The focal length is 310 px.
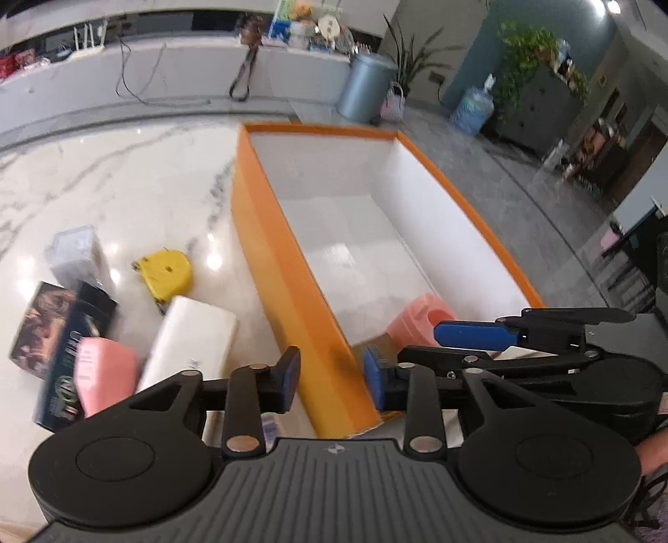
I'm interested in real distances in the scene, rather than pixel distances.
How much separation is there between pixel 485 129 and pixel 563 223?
1101 mm

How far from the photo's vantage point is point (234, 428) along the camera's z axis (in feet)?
0.216

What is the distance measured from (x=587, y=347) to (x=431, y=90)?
2574 millimetres

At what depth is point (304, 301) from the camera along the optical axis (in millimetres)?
196

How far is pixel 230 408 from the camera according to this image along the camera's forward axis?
2.92 inches

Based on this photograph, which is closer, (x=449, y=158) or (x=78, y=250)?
(x=78, y=250)

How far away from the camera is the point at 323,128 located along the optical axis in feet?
1.082

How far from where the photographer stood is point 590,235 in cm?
201.6

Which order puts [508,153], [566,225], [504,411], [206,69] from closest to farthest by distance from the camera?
[504,411], [206,69], [566,225], [508,153]

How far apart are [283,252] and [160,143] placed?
14.24 inches

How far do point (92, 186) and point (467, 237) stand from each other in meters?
0.478

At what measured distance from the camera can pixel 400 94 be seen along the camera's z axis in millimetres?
1672

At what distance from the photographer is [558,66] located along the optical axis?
1.801 m

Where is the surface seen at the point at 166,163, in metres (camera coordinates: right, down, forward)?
(-0.243, -0.164, 0.382)

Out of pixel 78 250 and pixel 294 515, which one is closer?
pixel 294 515

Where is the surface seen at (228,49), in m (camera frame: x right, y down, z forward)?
(-0.526, -1.124, 1.174)

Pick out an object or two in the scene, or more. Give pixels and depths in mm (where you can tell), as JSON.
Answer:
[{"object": "pink case", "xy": [107, 372], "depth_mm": 175}, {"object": "grey bin", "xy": [365, 84], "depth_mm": 1431}, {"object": "white block", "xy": [188, 338], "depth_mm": 199}, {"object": "dark printed box", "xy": [63, 347]}, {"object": "yellow tape measure", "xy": [165, 274], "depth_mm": 262}, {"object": "clear small box", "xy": [77, 251]}]

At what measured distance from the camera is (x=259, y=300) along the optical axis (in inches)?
11.90
